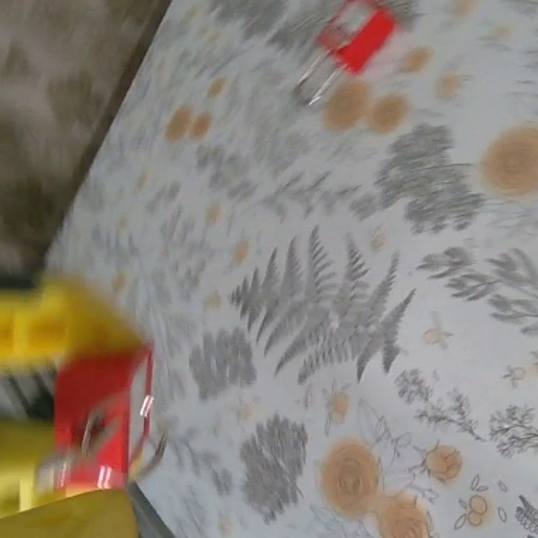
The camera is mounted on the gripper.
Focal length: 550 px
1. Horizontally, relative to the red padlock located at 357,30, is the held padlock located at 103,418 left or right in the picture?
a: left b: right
a: left
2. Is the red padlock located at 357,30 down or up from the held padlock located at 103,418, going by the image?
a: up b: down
a: up
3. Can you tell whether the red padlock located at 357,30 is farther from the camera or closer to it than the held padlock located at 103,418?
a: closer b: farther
b: farther
